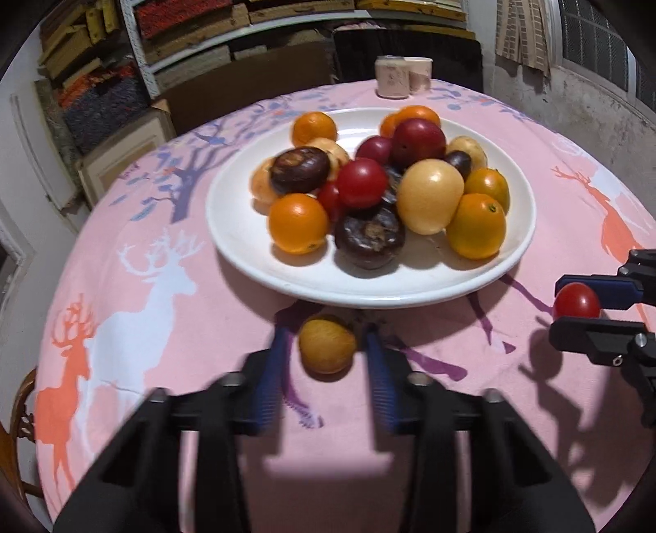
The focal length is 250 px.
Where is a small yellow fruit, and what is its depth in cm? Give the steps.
Location: (326, 345)
Endpoints: (299, 350), (355, 338)
Span in pixels = √((355 - 299)² + (350 - 338)²) = 57 px
Real span ≈ 2.6 cm
Depth = focal length × real span / span in pixels = 250 × 2.6 / 57 = 11.4 cm
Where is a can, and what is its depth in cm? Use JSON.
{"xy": [392, 69], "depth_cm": 34.6}
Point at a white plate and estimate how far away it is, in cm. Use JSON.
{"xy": [427, 272], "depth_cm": 13.6}
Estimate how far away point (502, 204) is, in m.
0.130
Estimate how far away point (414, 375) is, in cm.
8.0
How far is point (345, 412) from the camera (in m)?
0.105
